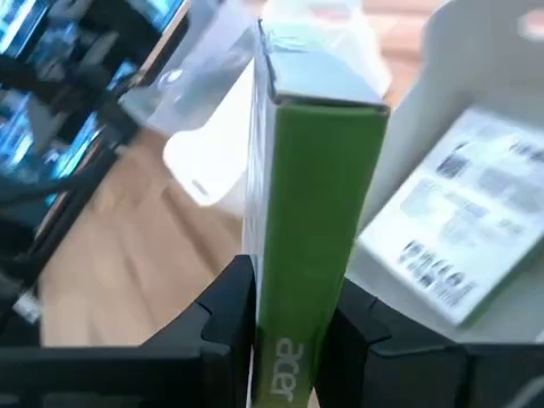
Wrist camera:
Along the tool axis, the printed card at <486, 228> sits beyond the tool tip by 93 mm.
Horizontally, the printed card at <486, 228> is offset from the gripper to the right.
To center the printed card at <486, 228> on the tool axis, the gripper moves 127 mm right and 30 mm down.
